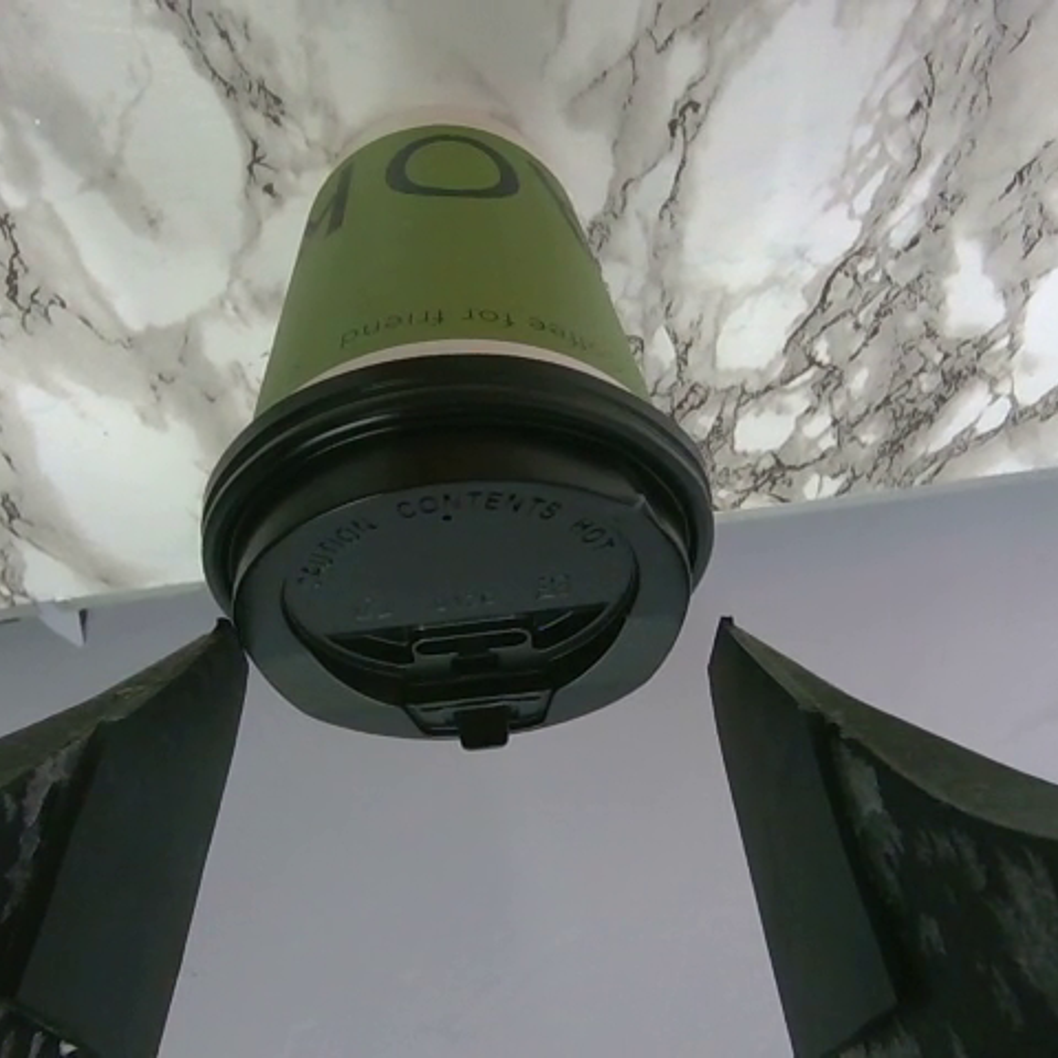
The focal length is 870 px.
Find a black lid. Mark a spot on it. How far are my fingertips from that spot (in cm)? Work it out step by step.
Where the fingertips would meet: pixel (473, 648), depth ≈ 14.9 cm
Black lid: pixel (455, 545), depth ≈ 12.9 cm
Ahead = object depth - fingertip depth = 12.9 - 14.9 = -2.0 cm
Right of the fingertips ≈ -0.2 cm
Down from the fingertips ≈ -1.8 cm
Total distance = sqrt(ahead^2 + right^2 + down^2) = sqrt((-2.0)^2 + (-0.2)^2 + (-1.8)^2) = 2.7 cm
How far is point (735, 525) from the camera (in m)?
0.373
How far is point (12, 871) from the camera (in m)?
0.079
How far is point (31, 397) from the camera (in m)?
0.256
